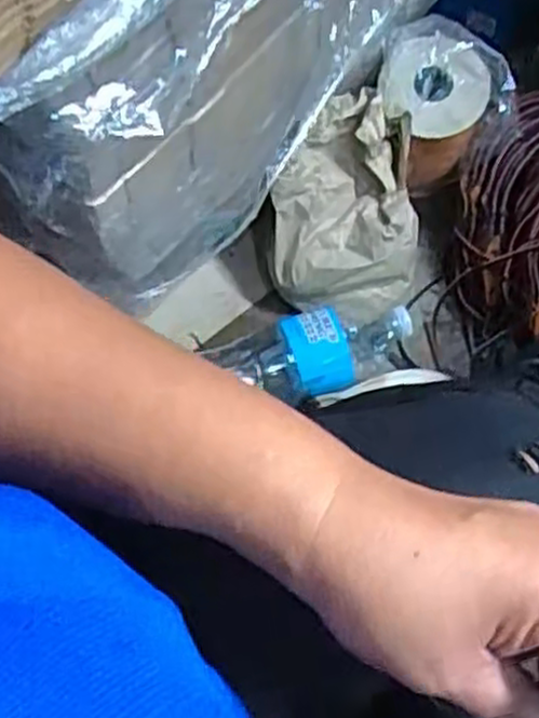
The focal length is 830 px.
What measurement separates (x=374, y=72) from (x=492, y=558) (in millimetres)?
634

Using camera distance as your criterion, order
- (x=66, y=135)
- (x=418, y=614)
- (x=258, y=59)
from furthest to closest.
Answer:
(x=258, y=59), (x=66, y=135), (x=418, y=614)

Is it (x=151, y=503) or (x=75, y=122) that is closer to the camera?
(x=151, y=503)

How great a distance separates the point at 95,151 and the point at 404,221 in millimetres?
352

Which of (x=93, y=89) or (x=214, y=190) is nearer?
(x=93, y=89)

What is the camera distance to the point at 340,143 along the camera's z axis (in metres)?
0.777

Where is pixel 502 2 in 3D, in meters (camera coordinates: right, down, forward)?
(0.242, -0.366, 0.872)

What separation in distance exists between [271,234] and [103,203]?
26.5cm

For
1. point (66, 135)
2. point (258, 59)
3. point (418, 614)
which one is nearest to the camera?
point (418, 614)

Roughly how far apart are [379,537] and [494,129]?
644mm

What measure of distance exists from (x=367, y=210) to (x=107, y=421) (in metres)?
0.565

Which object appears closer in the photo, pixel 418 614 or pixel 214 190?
pixel 418 614

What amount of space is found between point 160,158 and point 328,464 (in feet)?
1.227

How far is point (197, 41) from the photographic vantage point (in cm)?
50.2

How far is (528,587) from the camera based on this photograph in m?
0.241

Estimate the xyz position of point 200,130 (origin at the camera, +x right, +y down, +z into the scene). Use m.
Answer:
(-0.048, -0.162, 0.604)

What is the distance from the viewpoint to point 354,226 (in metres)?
0.784

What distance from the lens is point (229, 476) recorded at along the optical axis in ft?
0.847

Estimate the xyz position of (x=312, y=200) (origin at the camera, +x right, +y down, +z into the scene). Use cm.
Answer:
(4.1, -14.5, 77.5)

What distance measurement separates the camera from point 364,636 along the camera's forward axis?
25.2 centimetres

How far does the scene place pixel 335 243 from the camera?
2.624ft

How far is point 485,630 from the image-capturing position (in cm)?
24.5

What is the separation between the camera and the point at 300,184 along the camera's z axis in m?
0.766
